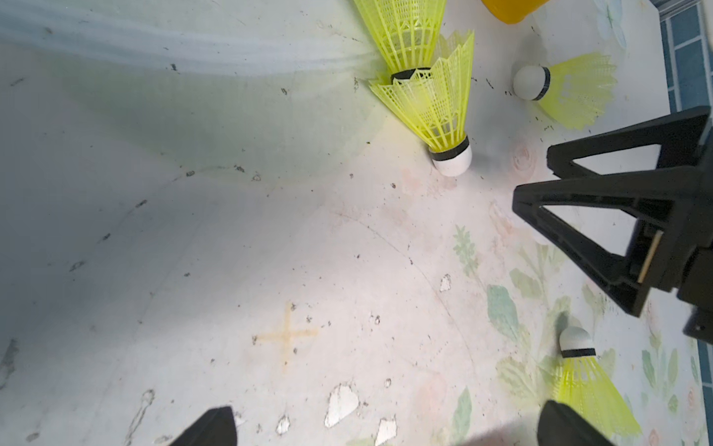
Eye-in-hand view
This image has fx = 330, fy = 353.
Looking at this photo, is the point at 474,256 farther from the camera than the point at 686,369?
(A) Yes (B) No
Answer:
B
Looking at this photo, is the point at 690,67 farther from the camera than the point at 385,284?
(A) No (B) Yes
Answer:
B
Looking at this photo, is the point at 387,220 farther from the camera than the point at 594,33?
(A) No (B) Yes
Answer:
A
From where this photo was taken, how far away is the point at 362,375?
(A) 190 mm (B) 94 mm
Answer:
A
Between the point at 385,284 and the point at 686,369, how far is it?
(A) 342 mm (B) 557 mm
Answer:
B
